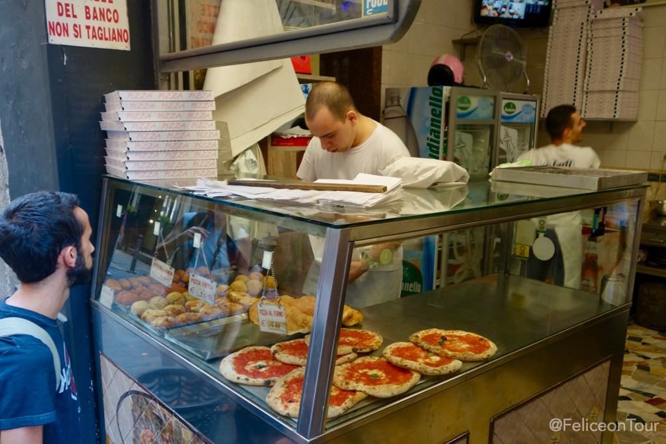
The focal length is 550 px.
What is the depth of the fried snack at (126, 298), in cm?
209.8
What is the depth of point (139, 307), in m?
1.998
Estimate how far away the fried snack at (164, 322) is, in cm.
183.8
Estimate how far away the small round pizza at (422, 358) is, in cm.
156.6
